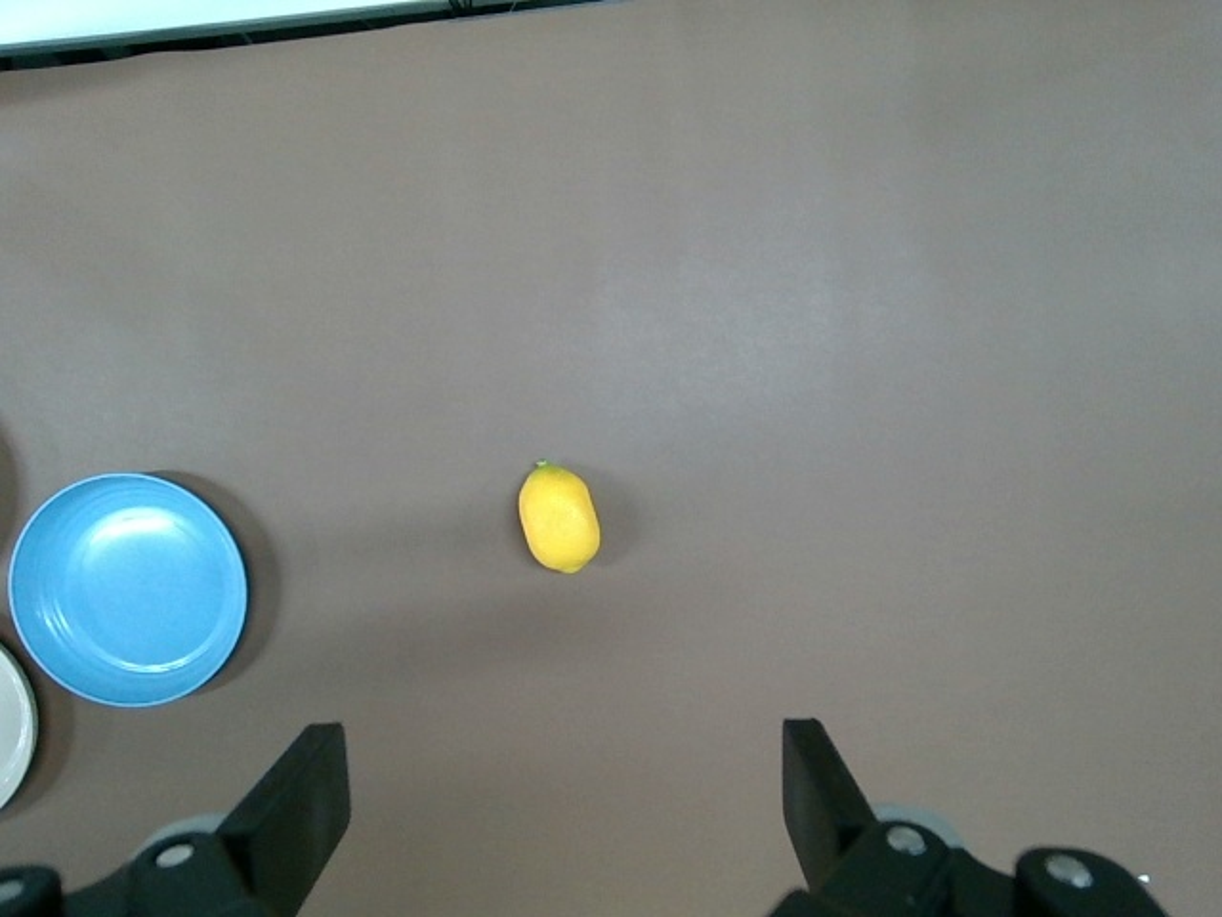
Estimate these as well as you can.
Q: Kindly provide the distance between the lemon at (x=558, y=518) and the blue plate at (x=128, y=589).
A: ~0.378 meters
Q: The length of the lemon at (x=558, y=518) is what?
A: ~0.092 meters
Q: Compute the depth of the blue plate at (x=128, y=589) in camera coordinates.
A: ~0.622 meters
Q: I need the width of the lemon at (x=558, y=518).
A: ~0.059 meters
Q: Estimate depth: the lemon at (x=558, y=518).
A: ~0.573 meters
